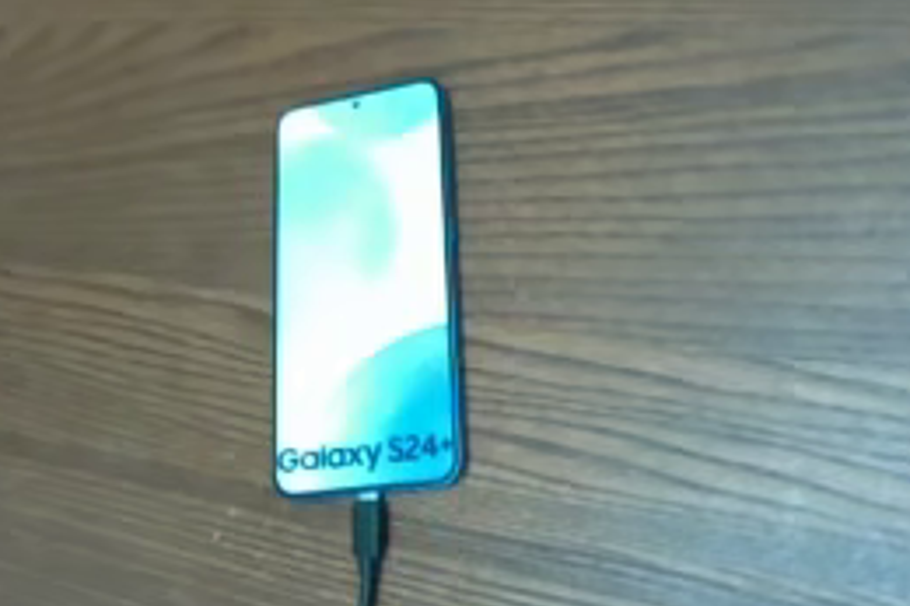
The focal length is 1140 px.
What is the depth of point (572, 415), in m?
0.40
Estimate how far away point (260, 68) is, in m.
0.50
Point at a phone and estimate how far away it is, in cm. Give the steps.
Location: (369, 380)
Endpoints: (369, 92), (369, 488)
Size in the image = 488 - 92 = 396 px
Actual size: about 15.5 cm
Distance = focal length * actual size / size in the image = 1140 * 15.5 / 396 = 44.6 cm
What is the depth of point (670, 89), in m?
0.42
